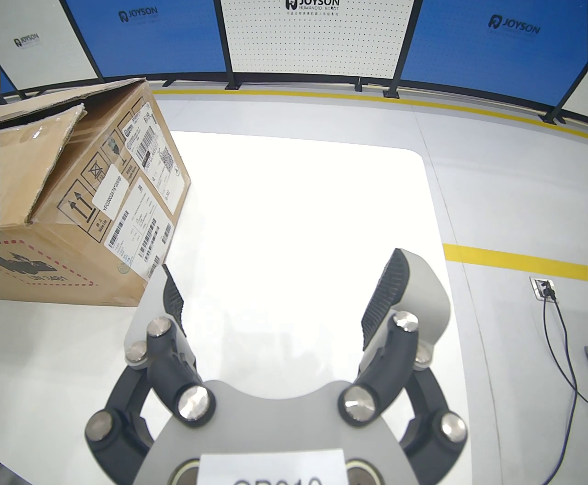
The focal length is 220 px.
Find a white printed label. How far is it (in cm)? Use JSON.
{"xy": [145, 143], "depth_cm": 25.6}
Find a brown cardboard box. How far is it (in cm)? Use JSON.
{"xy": [94, 181], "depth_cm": 18.7}
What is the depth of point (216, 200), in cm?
37.1
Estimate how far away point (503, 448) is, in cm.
62.8
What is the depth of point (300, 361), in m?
0.24
